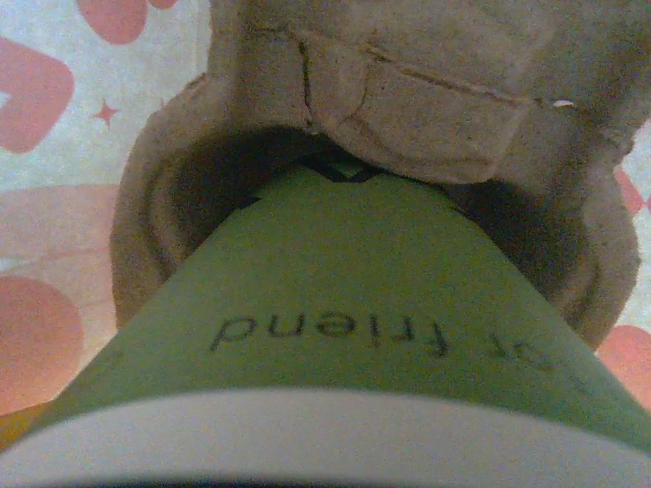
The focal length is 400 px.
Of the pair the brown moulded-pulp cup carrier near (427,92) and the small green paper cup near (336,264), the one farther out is the brown moulded-pulp cup carrier.
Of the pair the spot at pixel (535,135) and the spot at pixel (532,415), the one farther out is the spot at pixel (535,135).
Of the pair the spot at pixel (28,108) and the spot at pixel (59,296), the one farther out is the spot at pixel (59,296).
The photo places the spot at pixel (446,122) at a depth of 87 mm.
